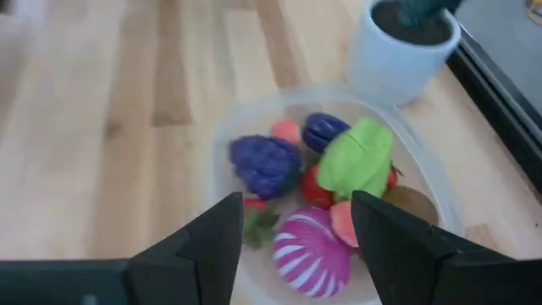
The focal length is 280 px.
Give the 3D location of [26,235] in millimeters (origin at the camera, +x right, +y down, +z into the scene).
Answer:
(-183, 60, 203)

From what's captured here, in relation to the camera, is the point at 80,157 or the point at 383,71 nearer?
the point at 80,157

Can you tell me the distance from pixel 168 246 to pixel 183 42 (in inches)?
12.41

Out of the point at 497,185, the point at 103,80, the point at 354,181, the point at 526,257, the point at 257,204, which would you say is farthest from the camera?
the point at 103,80

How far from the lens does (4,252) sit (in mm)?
196

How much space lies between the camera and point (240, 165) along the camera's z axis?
0.203m

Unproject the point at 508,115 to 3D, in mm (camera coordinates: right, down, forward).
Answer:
(247, -41, 284)

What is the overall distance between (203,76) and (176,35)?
7.9cm

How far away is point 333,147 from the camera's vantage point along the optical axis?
0.200 meters

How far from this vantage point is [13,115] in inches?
10.08

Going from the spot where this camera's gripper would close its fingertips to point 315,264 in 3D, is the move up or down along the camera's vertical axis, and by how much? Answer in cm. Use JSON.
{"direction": "down", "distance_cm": 4.6}

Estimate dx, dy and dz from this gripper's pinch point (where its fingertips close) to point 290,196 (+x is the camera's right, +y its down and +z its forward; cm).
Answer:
(0.4, 1.6, 11.9)

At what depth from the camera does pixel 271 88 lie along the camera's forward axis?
0.986ft

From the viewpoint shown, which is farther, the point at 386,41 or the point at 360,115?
the point at 360,115

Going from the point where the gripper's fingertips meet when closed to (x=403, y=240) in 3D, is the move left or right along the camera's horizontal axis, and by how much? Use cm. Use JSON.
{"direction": "right", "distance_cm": 2.3}

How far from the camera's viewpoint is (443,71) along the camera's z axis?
0.340 meters

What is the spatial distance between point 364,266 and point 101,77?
12.32 inches

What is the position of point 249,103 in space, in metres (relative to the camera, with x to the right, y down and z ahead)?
(-0.024, -0.053, 0.287)

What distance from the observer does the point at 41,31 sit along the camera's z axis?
31.6 cm

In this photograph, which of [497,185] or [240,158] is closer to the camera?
[240,158]

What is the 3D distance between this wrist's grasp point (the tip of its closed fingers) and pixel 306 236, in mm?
70

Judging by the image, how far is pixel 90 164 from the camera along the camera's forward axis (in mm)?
237

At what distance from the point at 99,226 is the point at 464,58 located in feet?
1.373

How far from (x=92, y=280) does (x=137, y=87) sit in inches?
11.40

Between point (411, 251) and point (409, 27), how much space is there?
0.258m

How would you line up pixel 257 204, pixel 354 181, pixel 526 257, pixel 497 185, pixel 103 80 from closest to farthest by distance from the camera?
pixel 354 181
pixel 257 204
pixel 526 257
pixel 497 185
pixel 103 80

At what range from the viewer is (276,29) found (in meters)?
0.354
